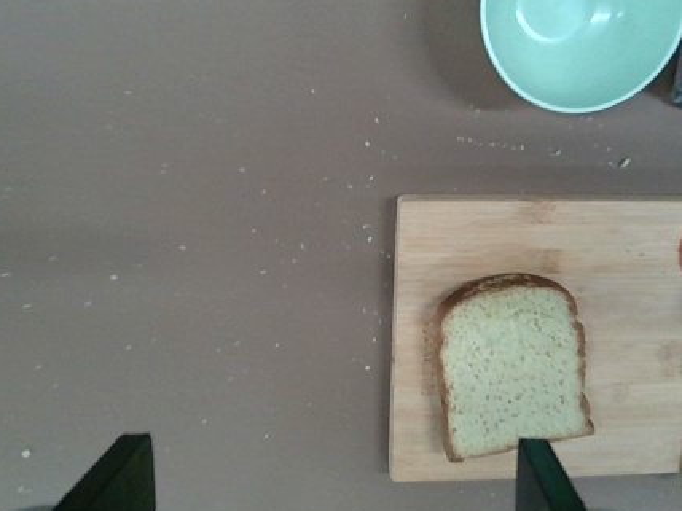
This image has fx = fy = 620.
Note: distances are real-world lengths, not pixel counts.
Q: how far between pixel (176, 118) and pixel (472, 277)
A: Close to 9.0 in.
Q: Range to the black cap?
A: I can't see the black cap here.
